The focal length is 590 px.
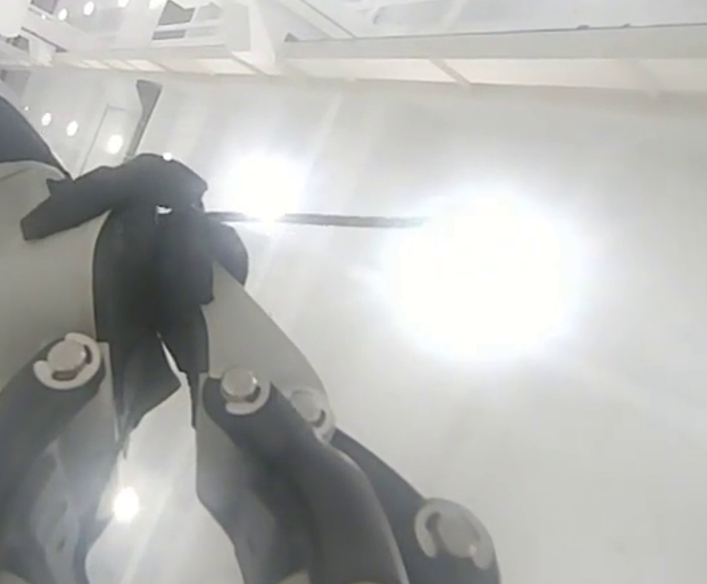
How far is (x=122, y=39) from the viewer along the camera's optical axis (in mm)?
7963

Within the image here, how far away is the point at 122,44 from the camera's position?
7.937 meters

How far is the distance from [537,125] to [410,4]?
7.402ft

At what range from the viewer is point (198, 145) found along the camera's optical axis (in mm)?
9541

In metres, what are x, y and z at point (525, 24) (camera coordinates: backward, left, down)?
(-6.544, -1.597, -2.746)

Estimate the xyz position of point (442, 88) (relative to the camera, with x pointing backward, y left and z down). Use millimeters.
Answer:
(-7283, -906, -2404)

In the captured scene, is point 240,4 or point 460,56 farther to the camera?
point 240,4

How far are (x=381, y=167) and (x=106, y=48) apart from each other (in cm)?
430.4

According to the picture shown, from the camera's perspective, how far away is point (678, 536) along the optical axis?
5.557 meters

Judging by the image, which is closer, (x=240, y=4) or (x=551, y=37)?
(x=551, y=37)

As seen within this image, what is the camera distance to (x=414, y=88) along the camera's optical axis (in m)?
7.510

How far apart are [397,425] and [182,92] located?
673.9 centimetres

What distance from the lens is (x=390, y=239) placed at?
745.0 centimetres

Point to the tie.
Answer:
(334, 224)

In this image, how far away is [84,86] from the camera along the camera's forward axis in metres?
8.409

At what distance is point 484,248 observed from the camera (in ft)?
22.127

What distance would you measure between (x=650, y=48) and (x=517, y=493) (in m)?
3.889
